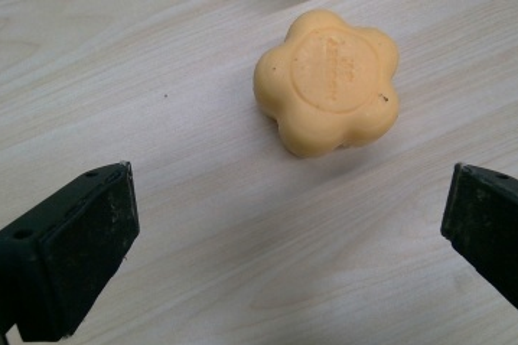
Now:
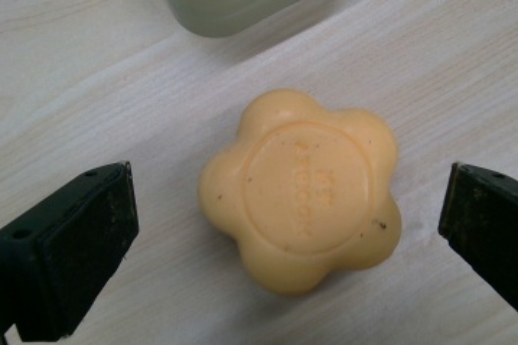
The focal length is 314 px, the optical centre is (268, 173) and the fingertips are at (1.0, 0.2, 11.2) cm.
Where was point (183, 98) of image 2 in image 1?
[238, 30]
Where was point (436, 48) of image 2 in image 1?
[430, 12]
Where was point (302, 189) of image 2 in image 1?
[331, 70]
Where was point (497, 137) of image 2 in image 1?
[474, 79]
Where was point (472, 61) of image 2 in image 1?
[456, 24]
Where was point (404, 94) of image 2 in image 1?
[405, 42]
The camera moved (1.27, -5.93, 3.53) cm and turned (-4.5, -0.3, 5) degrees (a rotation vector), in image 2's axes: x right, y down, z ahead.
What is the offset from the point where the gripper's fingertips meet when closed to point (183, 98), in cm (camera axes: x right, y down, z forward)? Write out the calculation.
Match in image 1: (238, 30)
Lens distortion: small
With the camera's turn undone = (238, 30) rotated by (4.5, 0.3, -5) degrees = (225, 2)
Disparity in y = 2 − 98 = -96 px
Pixels from centre = 2 − 173 = -171 px
Depth = (focal length × move down − pixels from centre × move ahead) / disparity = (314 × (-5.93) − (-171) × 3.53) / (-96) = (-1862.02 − (-603.63)) / (-96) = -1258.39 / (-96) = 13.1 cm
Right of the camera = (x − centre x) × depth / focal length = (183 − 268) × 13.1 / 314 = -3.5 cm
Down from the camera = (y − centre y) × depth / focal length = (98 − 173) × 13.1 / 314 = -3.1 cm
Offset = (right, down, depth) − fingertips = (-3.5, -3.1, 13.1) − (1.0, 0.2, 11.2) = (-4.5, -3.3, 1.9) cm
Would the fingertips close on that exact spot? no
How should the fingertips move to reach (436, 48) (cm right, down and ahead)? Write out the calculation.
Match in image 1: (430, 12)
Lens distortion: small
With the camera's turn undone = (430, 12) rotated by (4.5, 0.3, -5) degrees = (423, -36)
Disparity in y = -36 − 48 = -84 px
Pixels from centre = -36 − 173 = -209 px
Depth = (focal length × move down − pixels from centre × move ahead) / disparity = (314 × (-5.93) − (-209) × 3.53) / (-84) = (-1862.02 − (-737.77)) / (-84) = -1124.25 / (-84) = 13.4 cm
Right of the camera = (x − centre x) × depth / focal length = (436 − 268) × 13.4 / 314 = 7.2 cm
Down from the camera = (y − centre y) × depth / focal length = (48 − 173) × 13.4 / 314 = -5.3 cm
Offset = (right, down, depth) − fingertips = (7.2, -5.3, 13.4) − (1.0, 0.2, 11.2) = (6.2, -5.5, 2.2) cm
Would the fingertips close on that exact spot? no
